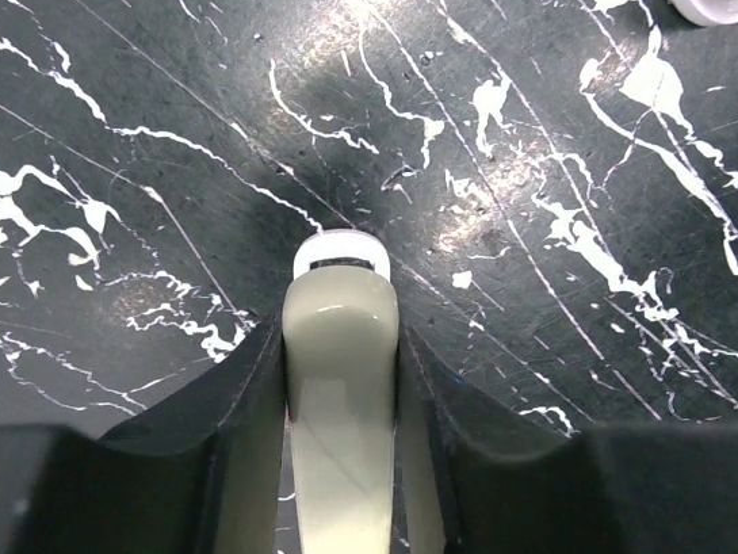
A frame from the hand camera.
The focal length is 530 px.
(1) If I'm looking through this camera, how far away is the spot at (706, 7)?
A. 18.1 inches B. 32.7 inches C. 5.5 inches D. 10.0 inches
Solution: C
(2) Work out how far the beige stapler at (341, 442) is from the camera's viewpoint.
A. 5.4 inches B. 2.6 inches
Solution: A
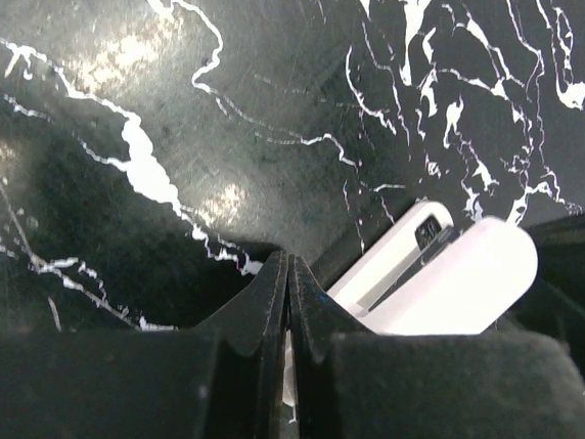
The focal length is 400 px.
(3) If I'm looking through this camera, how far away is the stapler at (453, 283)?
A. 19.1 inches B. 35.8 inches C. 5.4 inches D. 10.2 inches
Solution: C
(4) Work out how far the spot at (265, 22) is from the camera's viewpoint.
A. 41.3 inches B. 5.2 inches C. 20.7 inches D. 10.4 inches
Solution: B
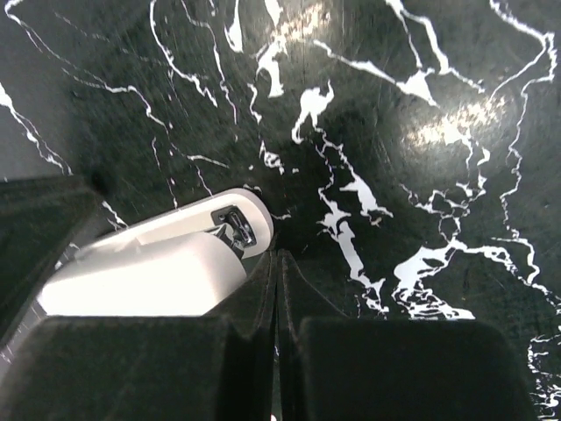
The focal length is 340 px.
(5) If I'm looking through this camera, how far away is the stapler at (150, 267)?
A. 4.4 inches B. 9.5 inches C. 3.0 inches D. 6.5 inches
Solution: A
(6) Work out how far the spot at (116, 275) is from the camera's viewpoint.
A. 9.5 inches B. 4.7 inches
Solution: B
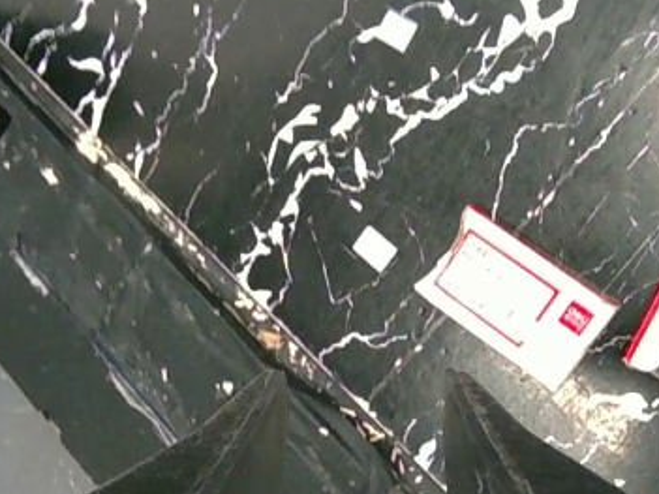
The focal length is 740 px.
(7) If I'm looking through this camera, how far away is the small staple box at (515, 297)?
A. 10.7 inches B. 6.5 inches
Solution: A
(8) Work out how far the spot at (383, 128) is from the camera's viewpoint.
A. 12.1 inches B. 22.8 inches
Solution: A
